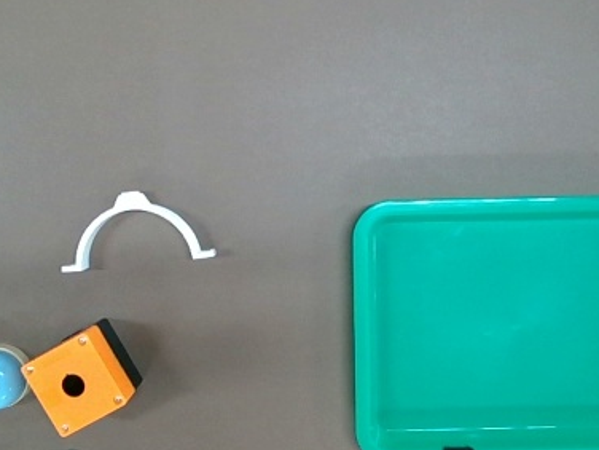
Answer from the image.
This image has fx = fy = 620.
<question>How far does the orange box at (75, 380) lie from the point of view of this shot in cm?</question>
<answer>approx. 57.5 cm</answer>
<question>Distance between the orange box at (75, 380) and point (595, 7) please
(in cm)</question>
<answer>approx. 60.9 cm</answer>
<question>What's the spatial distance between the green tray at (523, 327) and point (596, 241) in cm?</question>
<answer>approx. 11.2 cm</answer>
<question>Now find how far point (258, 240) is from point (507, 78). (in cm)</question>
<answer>approx. 28.9 cm</answer>
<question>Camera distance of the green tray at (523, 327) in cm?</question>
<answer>approx. 61.8 cm</answer>
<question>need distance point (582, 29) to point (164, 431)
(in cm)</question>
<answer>approx. 57.8 cm</answer>
